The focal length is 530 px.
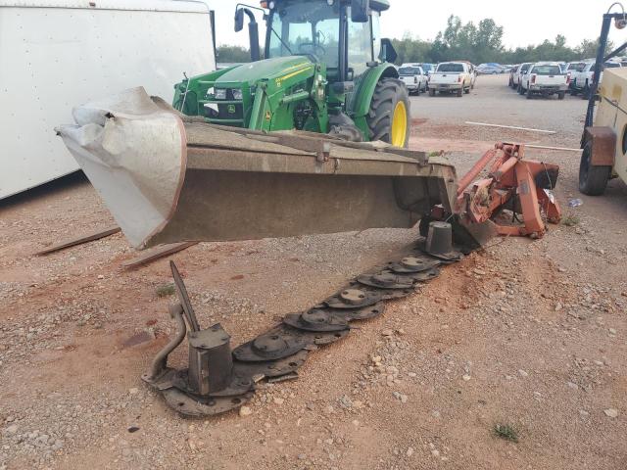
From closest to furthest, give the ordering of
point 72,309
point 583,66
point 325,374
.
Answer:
point 325,374 → point 72,309 → point 583,66

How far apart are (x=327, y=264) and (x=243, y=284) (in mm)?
831

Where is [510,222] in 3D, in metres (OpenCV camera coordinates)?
(2.15, -0.13, 5.75)

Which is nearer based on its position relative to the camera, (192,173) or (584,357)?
(192,173)

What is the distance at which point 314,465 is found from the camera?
249 centimetres

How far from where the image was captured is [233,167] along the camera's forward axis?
249 cm

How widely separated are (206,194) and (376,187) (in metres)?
1.47

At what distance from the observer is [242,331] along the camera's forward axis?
3.64 m

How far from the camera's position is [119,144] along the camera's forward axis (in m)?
2.09

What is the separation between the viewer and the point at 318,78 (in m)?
6.32

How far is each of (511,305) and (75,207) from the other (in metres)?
5.67

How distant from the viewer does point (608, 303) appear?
4.04 meters

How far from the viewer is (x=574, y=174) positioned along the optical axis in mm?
8289

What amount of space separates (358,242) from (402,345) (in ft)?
6.51

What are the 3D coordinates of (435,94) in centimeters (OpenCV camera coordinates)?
(618, -713, 2673)

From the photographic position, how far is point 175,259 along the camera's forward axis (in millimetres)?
4996

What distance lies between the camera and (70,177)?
28.1 feet

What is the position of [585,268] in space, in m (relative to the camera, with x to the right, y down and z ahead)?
(2.40, 0.30, 4.66)

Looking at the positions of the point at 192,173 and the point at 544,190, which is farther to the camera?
the point at 544,190

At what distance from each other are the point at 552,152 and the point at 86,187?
27.8 ft

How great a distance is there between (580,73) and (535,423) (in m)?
25.9

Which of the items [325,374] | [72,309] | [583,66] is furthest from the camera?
[583,66]

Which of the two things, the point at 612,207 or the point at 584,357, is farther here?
the point at 612,207
